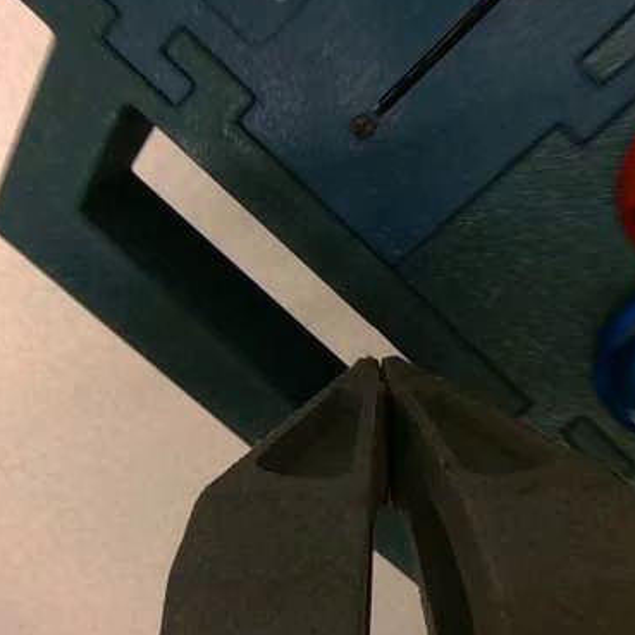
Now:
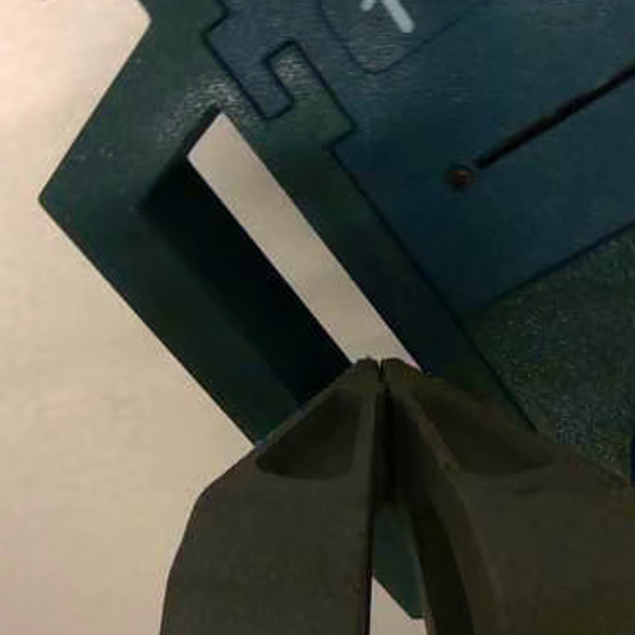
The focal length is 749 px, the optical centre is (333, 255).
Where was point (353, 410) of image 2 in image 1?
on the gripper
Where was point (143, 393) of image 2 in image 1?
[24, 466]
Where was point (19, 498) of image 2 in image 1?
out of view
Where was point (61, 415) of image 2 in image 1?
out of view
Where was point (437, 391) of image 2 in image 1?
on the gripper
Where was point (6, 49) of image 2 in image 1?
out of view
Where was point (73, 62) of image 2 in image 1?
out of view
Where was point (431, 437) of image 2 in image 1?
on the gripper
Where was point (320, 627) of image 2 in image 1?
on the gripper
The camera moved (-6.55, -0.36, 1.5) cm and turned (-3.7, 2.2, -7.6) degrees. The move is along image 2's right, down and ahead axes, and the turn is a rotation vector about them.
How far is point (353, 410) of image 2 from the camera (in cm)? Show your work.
In image 1: it moves with the camera, so can't triangulate
Estimated depth ≈ 10.9 cm
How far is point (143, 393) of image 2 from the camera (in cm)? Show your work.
In image 1: (24, 466)
Lens distortion: small
Corrected for the turn = (24, 466) rotated by (3.7, -2.2, 7.6) degrees = (-28, 374)
Parallax in x = -28 - 143 = -171 px
Pixels from centre = -28 - 333 = -361 px
Depth = (focal length × move right - pixels from centre × move ahead) / parallax = (749 × (-6.55) - (-361) × 1.5) / (-171) = (-4905.95 - (-541.5)) / (-171) = -4364.45 / (-171) = 25.5 cm
